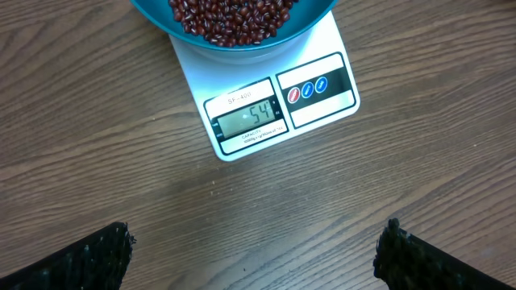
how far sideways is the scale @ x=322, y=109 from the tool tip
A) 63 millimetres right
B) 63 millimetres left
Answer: A
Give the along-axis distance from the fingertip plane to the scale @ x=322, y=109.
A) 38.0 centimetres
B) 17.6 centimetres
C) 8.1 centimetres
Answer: B
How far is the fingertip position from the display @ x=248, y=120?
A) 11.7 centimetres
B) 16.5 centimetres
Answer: B
